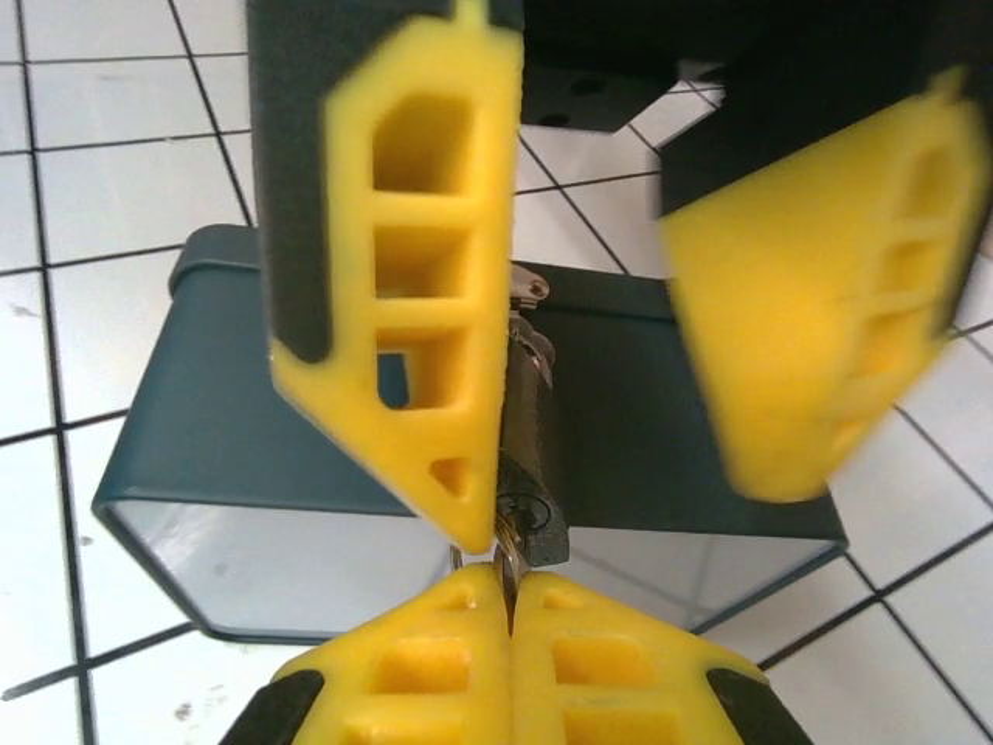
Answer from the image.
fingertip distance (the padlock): 1 inch.
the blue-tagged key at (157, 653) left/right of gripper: Blue-tagged key not visible.
